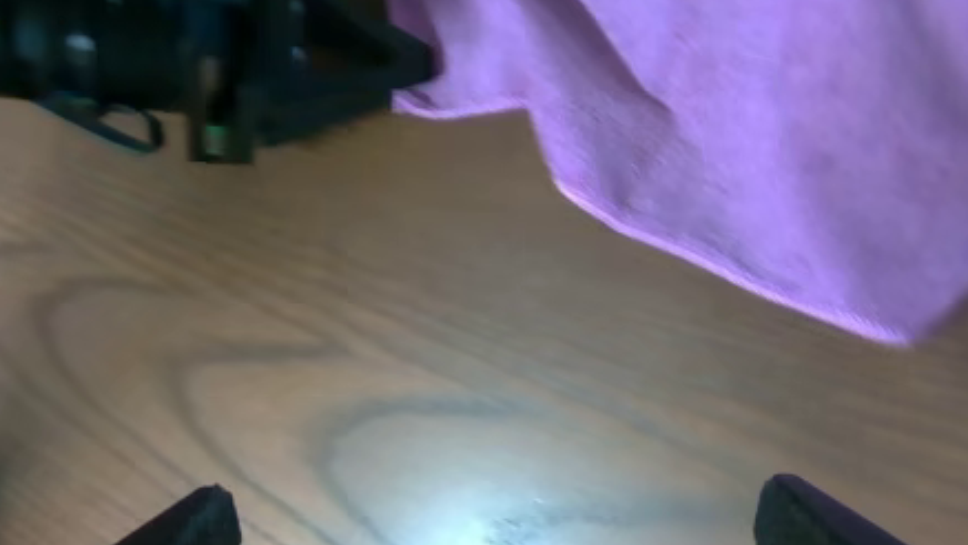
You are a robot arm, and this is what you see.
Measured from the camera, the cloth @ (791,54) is 256 mm away.
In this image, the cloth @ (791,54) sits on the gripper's right.
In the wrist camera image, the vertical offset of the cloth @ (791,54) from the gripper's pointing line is 36 mm up.
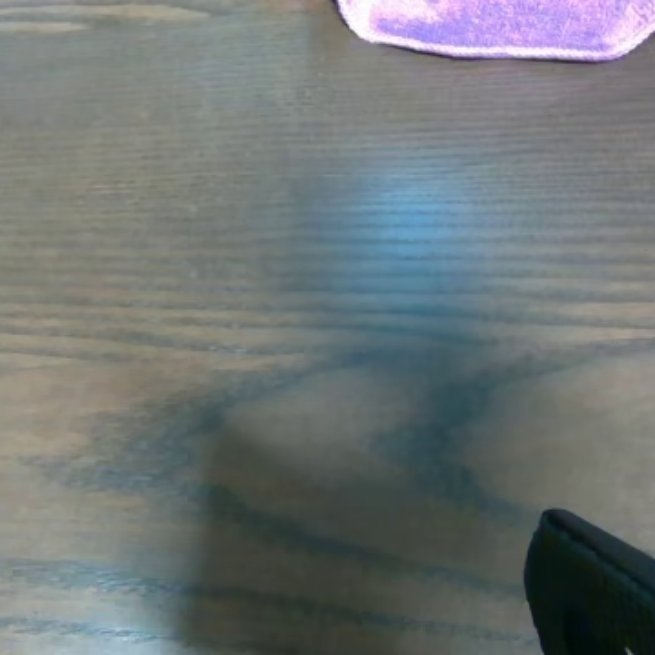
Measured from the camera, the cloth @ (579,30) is 253 mm away.
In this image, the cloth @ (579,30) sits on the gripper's right.
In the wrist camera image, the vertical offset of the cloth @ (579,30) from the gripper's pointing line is 77 mm up.
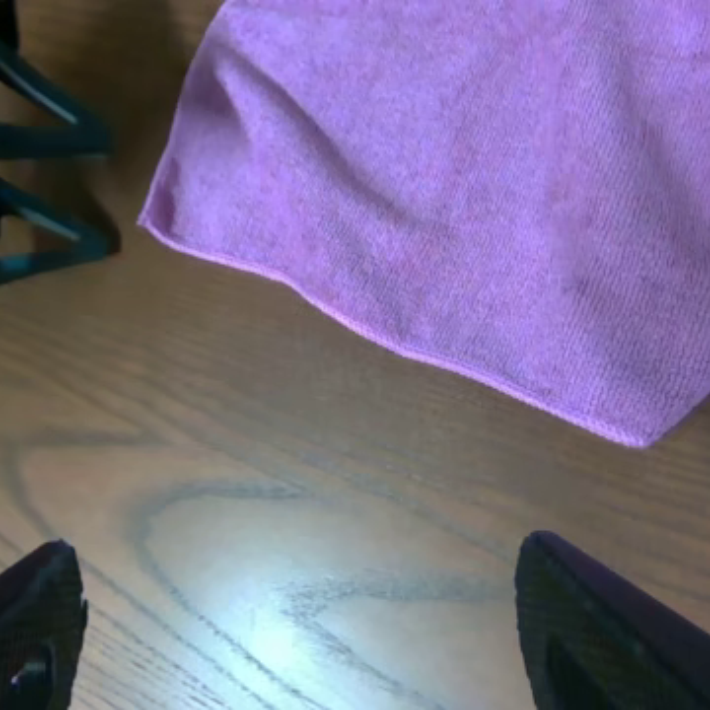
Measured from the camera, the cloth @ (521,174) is 271 mm away.
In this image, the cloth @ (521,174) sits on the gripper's right.
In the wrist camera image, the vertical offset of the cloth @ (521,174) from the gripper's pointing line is 27 mm up.
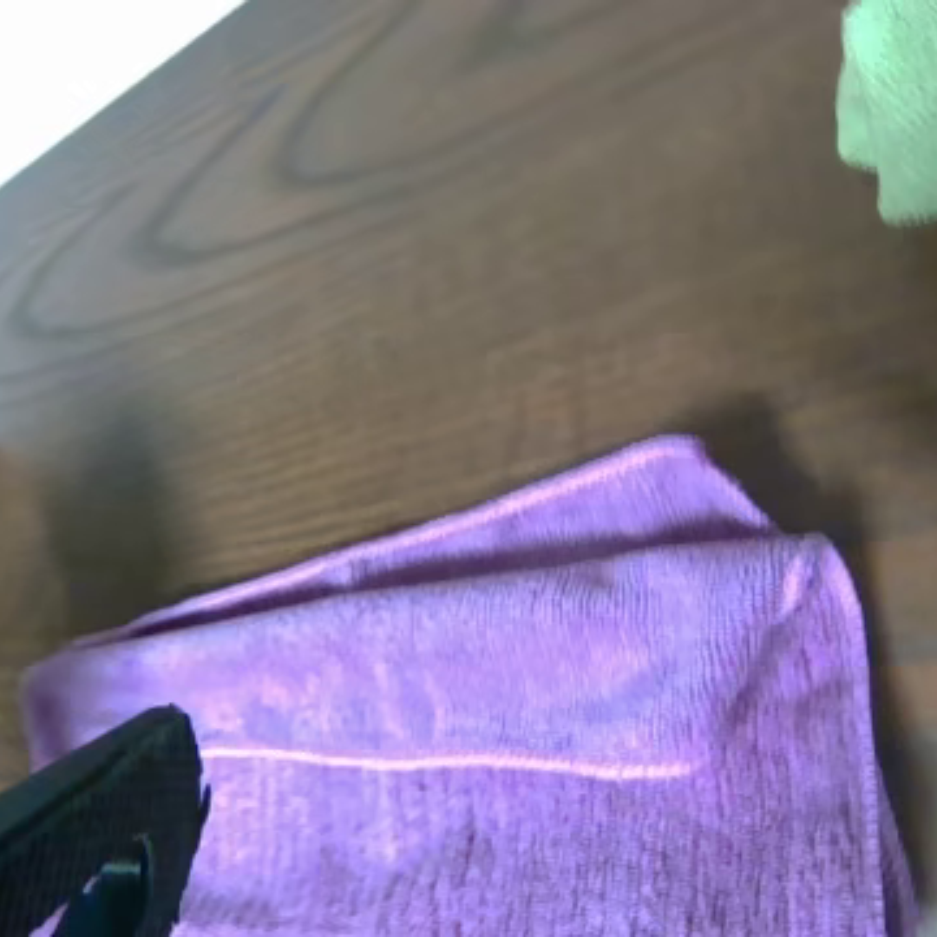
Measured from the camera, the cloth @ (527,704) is 215 mm away.
